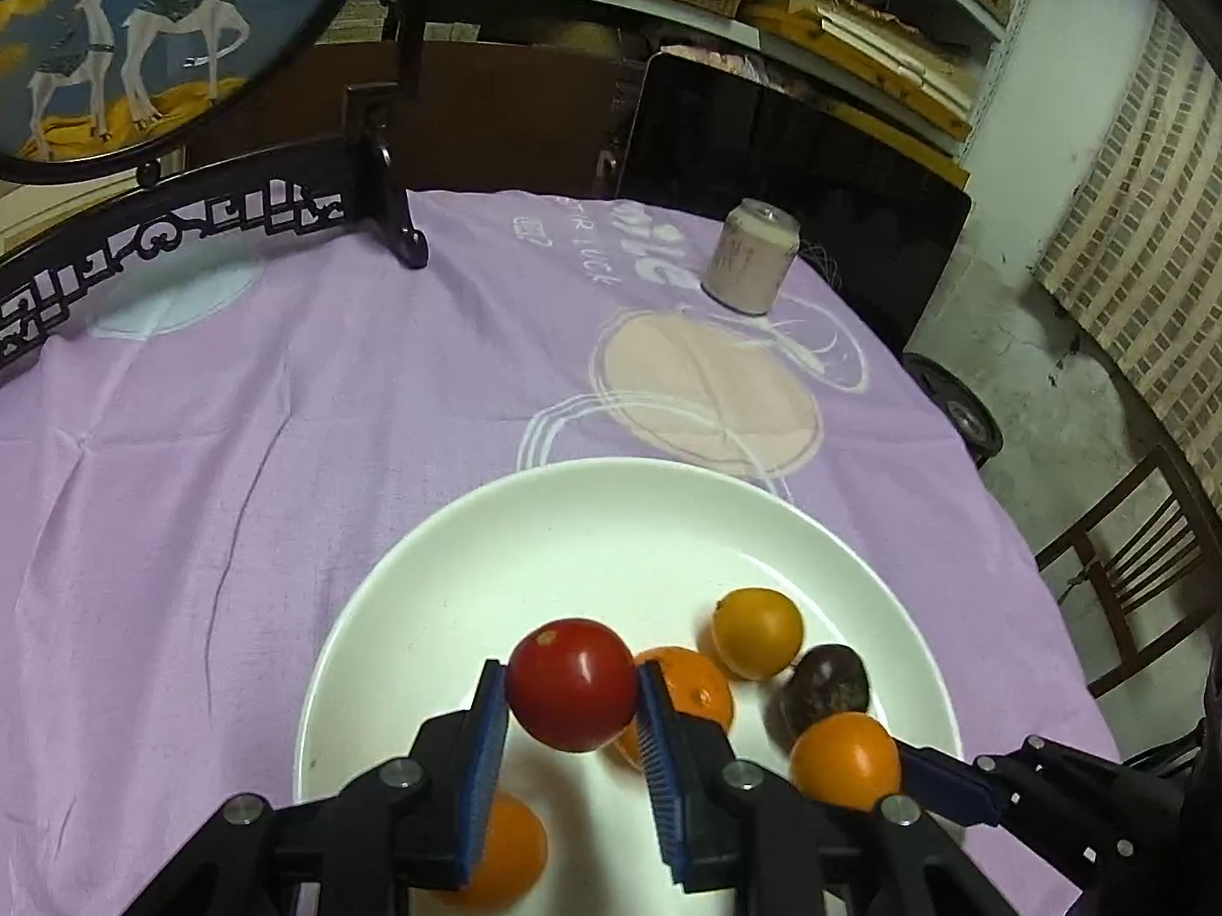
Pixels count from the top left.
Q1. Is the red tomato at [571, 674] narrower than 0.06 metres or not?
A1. Yes.

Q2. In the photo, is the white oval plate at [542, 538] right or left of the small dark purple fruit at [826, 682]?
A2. left

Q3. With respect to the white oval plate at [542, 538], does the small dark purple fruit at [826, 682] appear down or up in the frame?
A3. down

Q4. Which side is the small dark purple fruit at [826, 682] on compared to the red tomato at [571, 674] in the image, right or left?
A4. right

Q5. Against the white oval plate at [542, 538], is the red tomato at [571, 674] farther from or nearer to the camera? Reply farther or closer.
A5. closer

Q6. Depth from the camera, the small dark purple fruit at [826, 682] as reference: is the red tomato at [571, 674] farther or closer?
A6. closer

